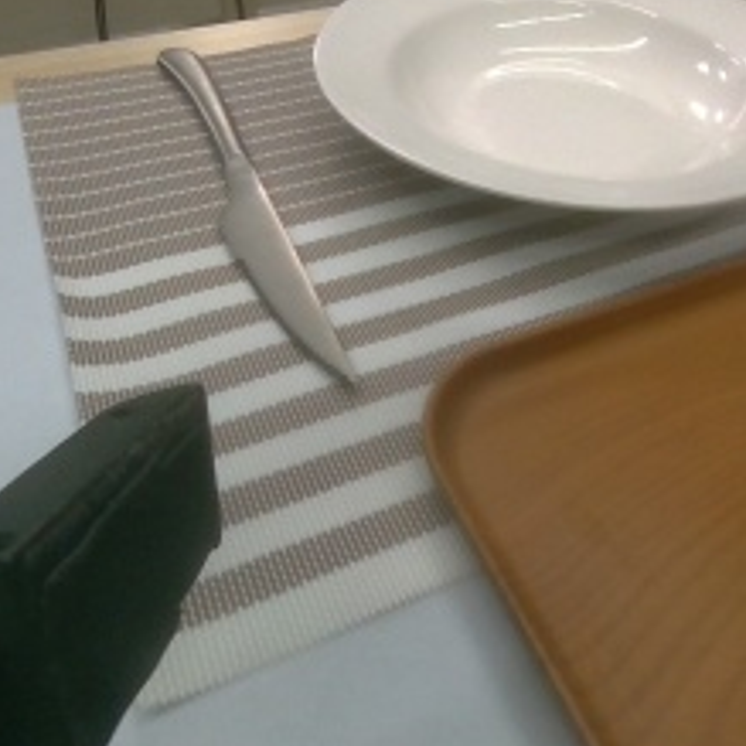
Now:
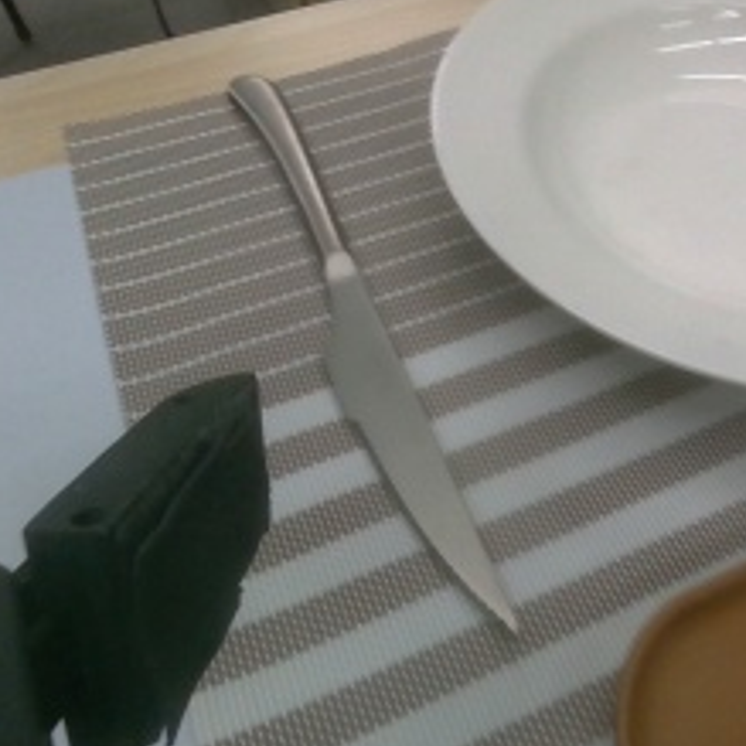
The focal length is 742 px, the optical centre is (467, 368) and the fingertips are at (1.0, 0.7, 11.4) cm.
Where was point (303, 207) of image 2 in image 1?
[212, 132]
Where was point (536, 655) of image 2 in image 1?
[372, 405]
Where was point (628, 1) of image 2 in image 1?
out of view
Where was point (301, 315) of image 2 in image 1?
[204, 200]
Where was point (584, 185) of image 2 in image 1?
[441, 112]
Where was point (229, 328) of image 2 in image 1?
[143, 207]
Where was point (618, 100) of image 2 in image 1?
[466, 62]
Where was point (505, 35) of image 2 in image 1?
[376, 10]
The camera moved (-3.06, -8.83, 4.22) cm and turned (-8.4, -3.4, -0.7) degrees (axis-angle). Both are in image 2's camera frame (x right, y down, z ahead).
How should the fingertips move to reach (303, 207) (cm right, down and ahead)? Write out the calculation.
Same point in image 1: (212, 132)
Lens distortion: small
With the camera's turn undone = (212, 132) rotated by (8.4, 3.4, 0.7) degrees = (250, 8)
Shift in y = 8 - 207 = -199 px
Pixels from centre = 8 - 368 = -360 px
Depth = (focal length · move down - pixels from centre · move ahead) / shift = (742 · (-8.83) - (-360) · 4.22) / (-199) = (-6551.86 - (-1519.2)) / (-199) = -5032.66 / (-199) = 25.3 cm
Right of the camera = (x - centre x) · depth / focal length = (303 - 467) · 25.3 / 742 = -5.6 cm
Down from the camera = (y - centre y) · depth / focal length = (207 - 368) · 25.3 / 742 = -5.5 cm
From the fingertips = (right, down, depth) - fingertips = (-5.6, -5.5, 25.3) - (1.0, 0.7, 11.4) = (-6.6, -6.2, 13.9) cm
Between the fingers? no
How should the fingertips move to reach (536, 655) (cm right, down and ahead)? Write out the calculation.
Same point in image 1: (372, 405)
Lens distortion: small
With the camera's turn undone = (372, 405) rotated by (8.4, 3.4, 0.7) degrees = (417, 295)
Shift in y = 295 - 655 = -360 px
Pixels from centre = 295 - 368 = -73 px
Depth = (focal length · move down - pixels from centre · move ahead) / shift = (742 · (-8.83) - (-73) · 4.22) / (-360) = (-6551.86 - (-308.06)) / (-360) = -6243.8 / (-360) = 17.3 cm
Right of the camera = (x - centre x) · depth / focal length = (536 - 467) · 17.3 / 742 = 1.6 cm
Down from the camera = (y - centre y) · depth / focal length = (655 - 368) · 17.3 / 742 = 6.7 cm
From the fingertips = (right, down, depth) - fingertips = (1.6, 6.7, 17.3) - (1.0, 0.7, 11.4) = (0.6, 6.0, 5.9) cm
Between the fingers? no
